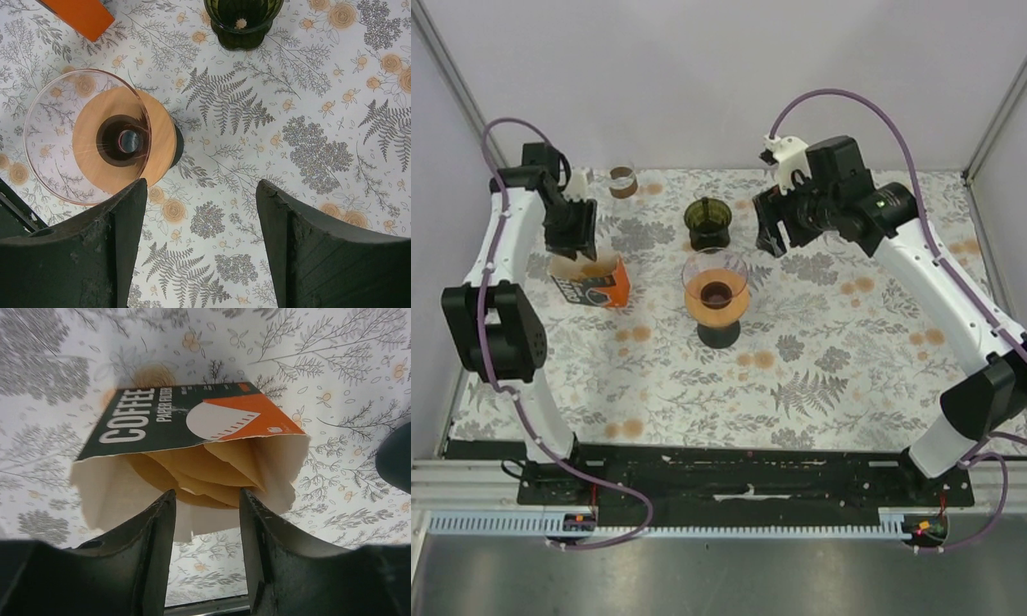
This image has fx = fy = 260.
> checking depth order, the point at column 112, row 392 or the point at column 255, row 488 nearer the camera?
The point at column 255, row 488
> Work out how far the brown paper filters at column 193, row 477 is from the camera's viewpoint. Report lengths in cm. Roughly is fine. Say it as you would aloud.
Eighteen centimetres
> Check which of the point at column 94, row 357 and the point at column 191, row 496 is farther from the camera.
The point at column 94, row 357
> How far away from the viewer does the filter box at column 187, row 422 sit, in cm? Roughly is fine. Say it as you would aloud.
Seventeen centimetres
